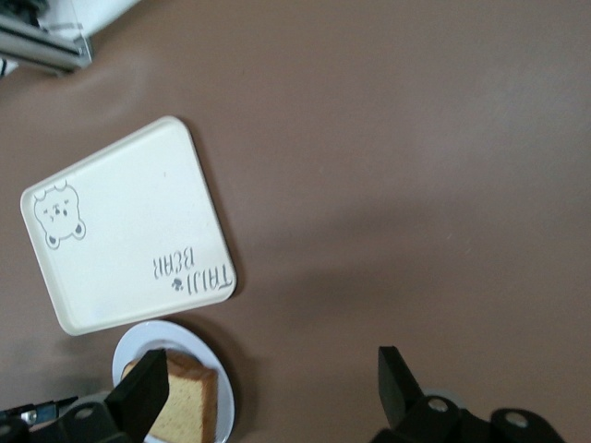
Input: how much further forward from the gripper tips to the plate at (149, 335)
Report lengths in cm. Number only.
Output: 35.5
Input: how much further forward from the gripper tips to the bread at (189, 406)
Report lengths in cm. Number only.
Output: 28.3
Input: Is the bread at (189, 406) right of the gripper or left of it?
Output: left
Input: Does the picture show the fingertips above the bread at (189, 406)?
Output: yes
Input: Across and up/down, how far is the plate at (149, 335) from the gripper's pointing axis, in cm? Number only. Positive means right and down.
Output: -20.8, 15.1
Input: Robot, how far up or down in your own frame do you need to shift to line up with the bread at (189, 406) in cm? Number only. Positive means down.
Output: 21.7
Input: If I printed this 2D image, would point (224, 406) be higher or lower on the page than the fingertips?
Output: lower
